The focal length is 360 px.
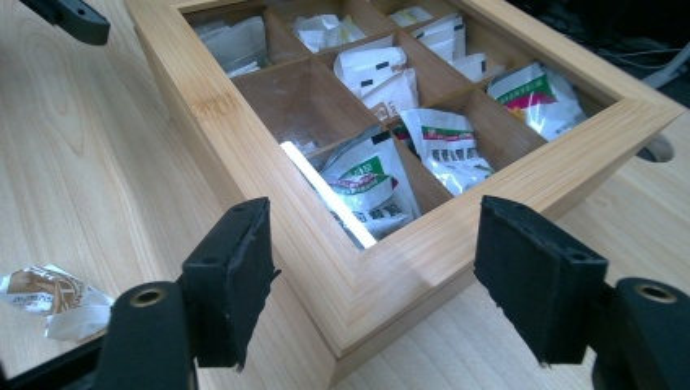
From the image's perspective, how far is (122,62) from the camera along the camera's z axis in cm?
31.0

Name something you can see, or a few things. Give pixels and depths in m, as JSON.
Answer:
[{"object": "sachet", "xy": [52, 299], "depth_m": 0.165}]

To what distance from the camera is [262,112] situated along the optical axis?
22.0 cm

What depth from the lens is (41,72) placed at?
0.295 meters

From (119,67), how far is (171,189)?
0.150 metres

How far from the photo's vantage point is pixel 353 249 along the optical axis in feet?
0.404

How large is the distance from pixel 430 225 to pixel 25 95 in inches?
13.11

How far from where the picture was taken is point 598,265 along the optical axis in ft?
0.209

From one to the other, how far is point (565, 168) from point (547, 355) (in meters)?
0.113

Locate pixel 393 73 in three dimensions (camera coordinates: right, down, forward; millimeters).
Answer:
(32, -79, 229)

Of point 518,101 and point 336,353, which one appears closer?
point 336,353

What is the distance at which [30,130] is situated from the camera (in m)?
0.258

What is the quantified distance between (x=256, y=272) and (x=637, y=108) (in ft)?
0.720

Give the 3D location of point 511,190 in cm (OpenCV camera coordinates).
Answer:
(6.9, -0.2, 14.6)

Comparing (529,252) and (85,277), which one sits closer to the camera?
(529,252)

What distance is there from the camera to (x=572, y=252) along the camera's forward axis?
67 millimetres

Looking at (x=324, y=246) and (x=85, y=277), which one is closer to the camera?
(x=324, y=246)

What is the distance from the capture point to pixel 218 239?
0.074 meters
